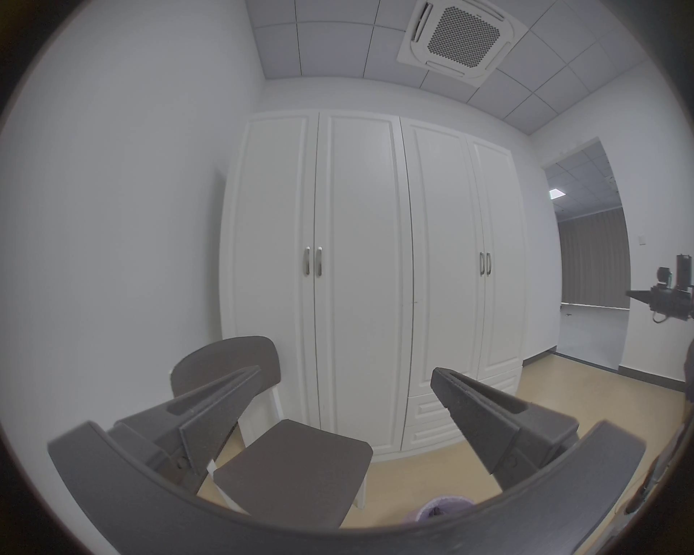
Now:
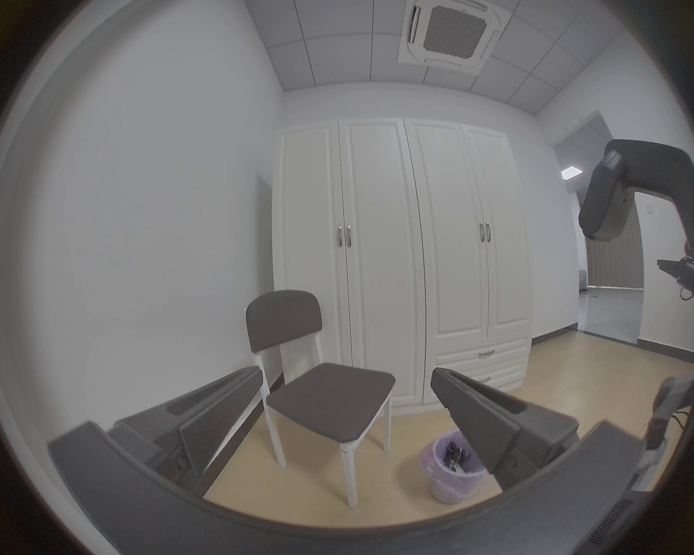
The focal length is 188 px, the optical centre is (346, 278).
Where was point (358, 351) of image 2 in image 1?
[327, 402]
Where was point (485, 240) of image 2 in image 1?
[484, 272]
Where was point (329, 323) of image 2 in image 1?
[290, 372]
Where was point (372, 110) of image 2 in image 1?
[361, 108]
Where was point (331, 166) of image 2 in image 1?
[304, 165]
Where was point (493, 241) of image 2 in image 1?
[492, 270]
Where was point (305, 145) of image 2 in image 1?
[274, 136]
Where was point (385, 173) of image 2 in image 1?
[372, 180]
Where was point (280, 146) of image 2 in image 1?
[243, 136]
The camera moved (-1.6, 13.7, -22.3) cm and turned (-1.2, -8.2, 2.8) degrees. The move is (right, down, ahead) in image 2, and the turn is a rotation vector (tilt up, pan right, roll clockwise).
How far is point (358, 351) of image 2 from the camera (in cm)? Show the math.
In image 1: (327, 402)
Lens distortion: too large to triangulate
Depth by eye ≈ 94.8 cm
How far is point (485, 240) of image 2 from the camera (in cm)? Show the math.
In image 1: (484, 272)
Lens distortion: too large to triangulate
Depth by eye ≈ 90.0 cm
